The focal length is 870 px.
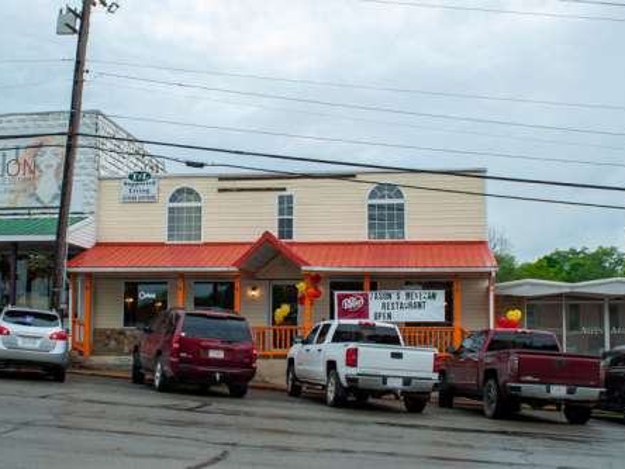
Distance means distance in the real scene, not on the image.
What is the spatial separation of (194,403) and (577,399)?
7093 mm

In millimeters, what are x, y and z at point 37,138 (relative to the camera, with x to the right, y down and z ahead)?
(-8843, -3076, 27741)

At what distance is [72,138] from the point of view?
22630 millimetres

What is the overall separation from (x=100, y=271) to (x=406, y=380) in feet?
38.7

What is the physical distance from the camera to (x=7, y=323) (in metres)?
18.5

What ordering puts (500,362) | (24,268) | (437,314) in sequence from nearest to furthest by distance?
(500,362) → (437,314) → (24,268)

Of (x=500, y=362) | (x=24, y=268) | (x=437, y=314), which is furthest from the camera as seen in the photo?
(x=24, y=268)

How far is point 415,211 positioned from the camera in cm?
2686

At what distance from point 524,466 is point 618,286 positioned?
54.9ft

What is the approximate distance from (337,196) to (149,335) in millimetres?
9366

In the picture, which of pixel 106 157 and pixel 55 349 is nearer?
pixel 55 349

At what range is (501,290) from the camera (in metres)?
26.6

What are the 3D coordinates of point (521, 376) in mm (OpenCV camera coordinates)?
(3825, 2604, 16078)

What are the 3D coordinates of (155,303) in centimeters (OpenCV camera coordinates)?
(-496, 218, 2739)

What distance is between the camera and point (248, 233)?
2722 centimetres

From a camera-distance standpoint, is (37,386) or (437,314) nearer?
(37,386)

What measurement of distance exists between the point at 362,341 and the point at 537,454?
679cm

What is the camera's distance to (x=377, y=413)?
1658cm

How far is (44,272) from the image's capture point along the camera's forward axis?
27.9 m

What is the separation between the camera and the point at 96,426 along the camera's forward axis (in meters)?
11.9

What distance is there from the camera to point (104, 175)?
92.8 feet

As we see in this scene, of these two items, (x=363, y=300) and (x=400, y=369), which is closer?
(x=400, y=369)

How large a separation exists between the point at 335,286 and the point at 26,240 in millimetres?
9345
